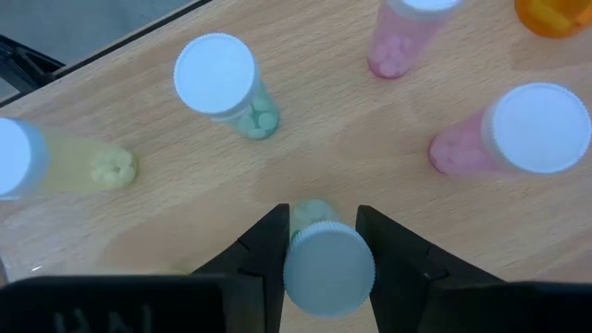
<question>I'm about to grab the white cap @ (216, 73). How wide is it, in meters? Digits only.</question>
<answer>0.027</answer>
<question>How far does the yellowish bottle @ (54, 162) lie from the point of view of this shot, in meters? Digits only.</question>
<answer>0.108</answer>
